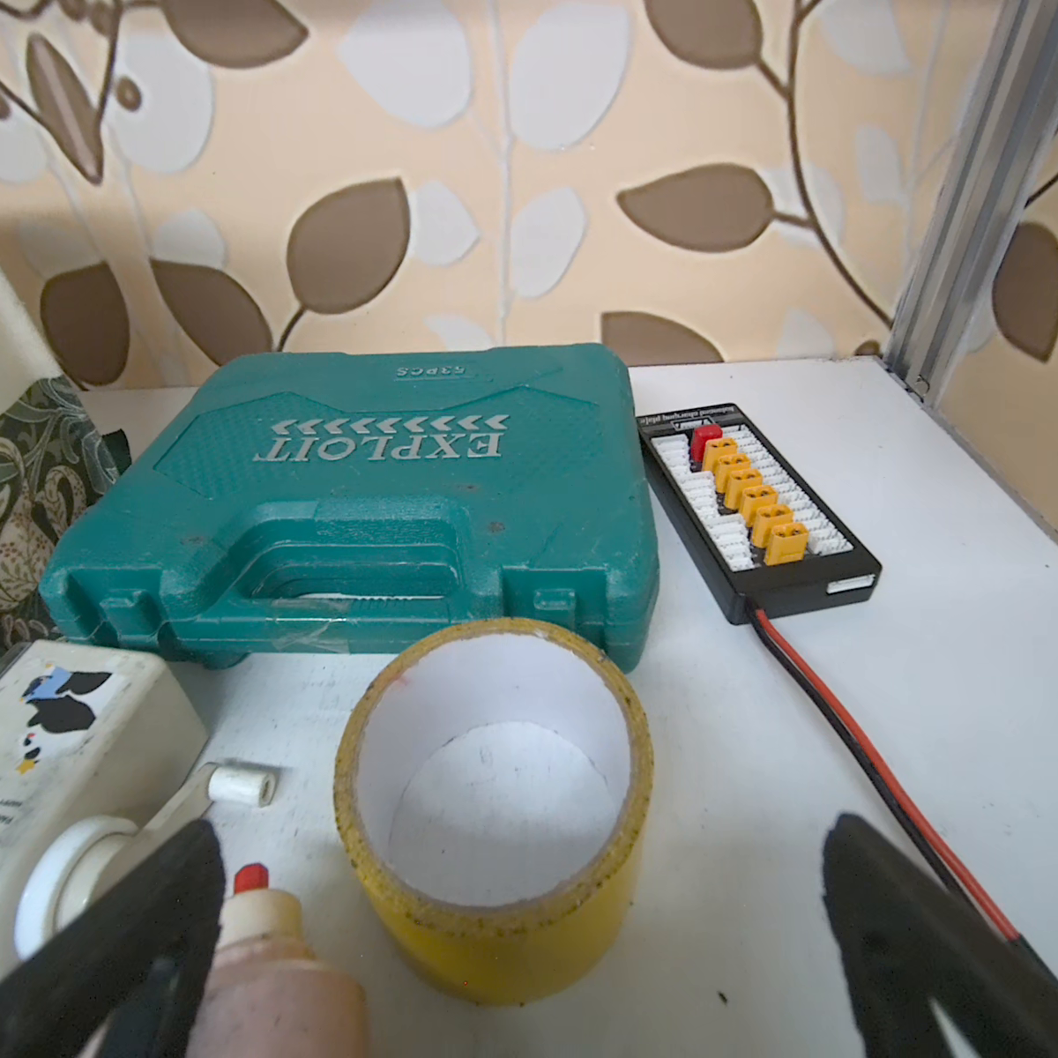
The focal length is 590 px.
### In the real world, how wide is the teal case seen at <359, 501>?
9.2 inches.

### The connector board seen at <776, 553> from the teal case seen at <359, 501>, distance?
7.3 inches.

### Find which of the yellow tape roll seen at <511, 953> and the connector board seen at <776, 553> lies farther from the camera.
The connector board.

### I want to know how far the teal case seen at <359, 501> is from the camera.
9.8 inches.

